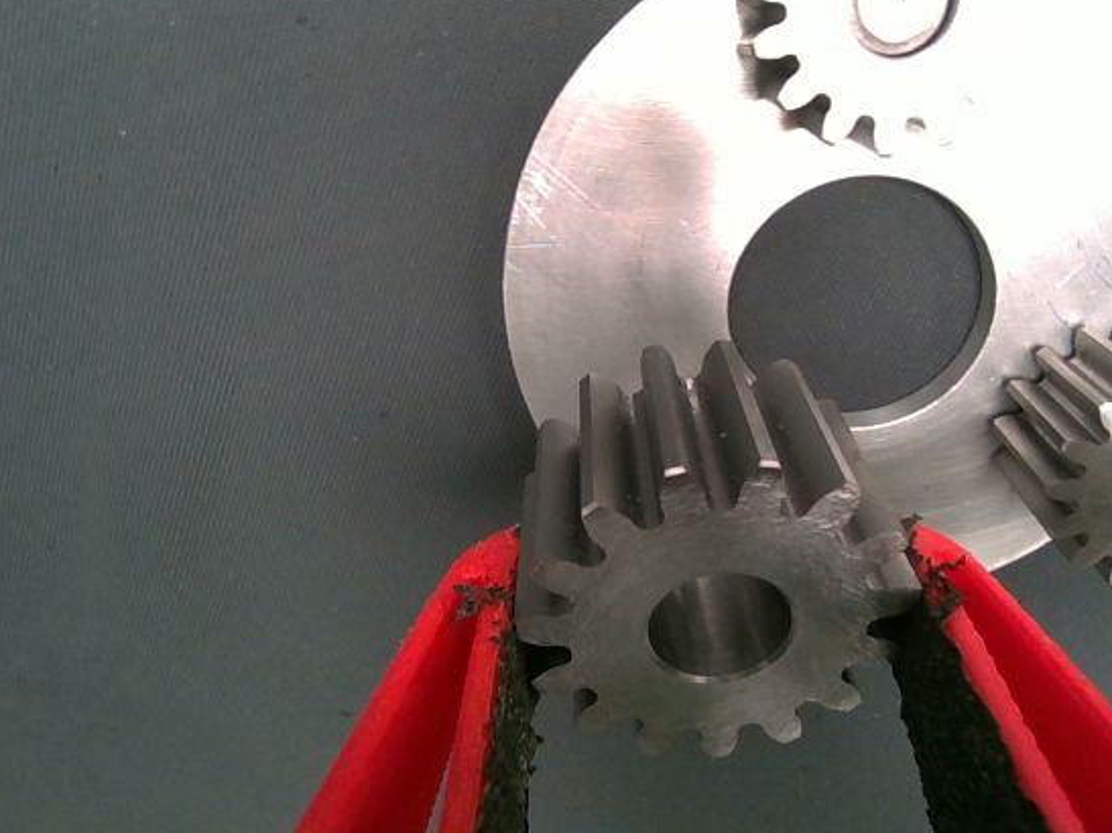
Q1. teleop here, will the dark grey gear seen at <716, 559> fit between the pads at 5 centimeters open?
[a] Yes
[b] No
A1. a

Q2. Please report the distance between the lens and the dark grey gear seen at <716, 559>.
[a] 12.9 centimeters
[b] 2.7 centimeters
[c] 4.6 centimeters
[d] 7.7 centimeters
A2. d

